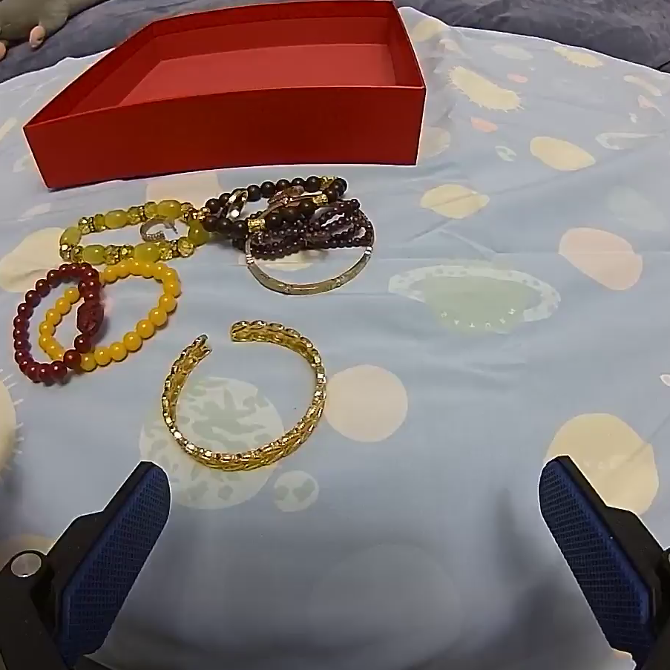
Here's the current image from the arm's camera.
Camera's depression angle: 53 deg
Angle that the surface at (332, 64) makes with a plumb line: 89 deg
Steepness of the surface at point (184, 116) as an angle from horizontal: 90 deg
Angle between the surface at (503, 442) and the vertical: 90 deg
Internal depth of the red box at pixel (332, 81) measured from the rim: 2 in
